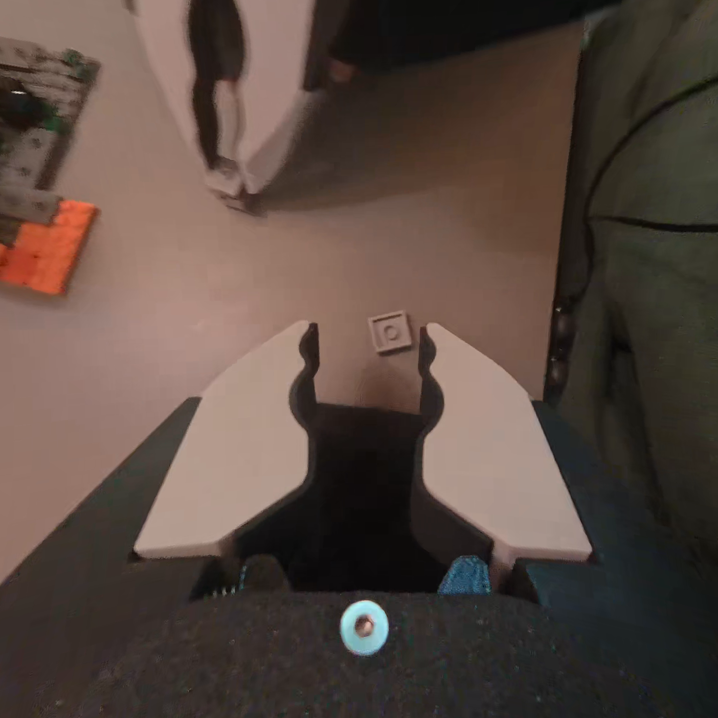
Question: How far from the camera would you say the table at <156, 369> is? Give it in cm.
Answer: around 18.6 cm

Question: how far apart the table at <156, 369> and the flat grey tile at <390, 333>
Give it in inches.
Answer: around 4.3 in

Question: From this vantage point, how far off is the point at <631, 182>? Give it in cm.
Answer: around 13.9 cm

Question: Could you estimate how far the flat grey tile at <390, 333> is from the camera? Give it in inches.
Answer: around 6.8 in

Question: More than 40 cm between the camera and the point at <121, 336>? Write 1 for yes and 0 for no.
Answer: 0

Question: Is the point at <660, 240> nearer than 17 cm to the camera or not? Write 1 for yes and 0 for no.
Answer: 1

